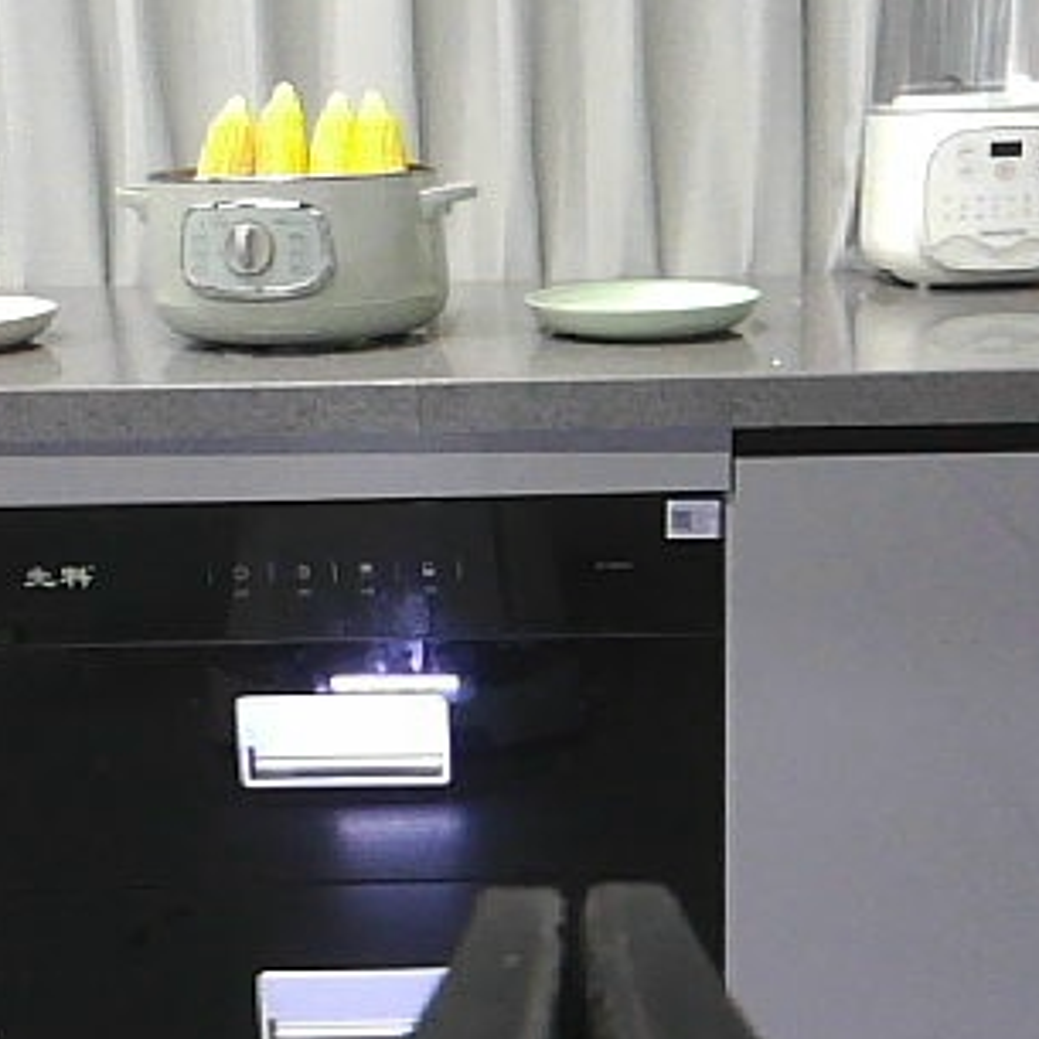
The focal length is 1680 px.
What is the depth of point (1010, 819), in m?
1.310
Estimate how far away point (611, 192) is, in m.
1.774
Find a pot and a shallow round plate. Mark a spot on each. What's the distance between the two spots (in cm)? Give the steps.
Pot: at (318, 253), depth ≈ 129.2 cm
Shallow round plate: at (614, 311), depth ≈ 134.1 cm
Gap across the image ≈ 23.1 cm
Depth gap = 134.1 - 129.2 = 4.9 cm
Distance = √(gap across the image² + depth gap²) = √(23.1² + 4.9²) = 23.6 cm
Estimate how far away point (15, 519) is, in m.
1.251
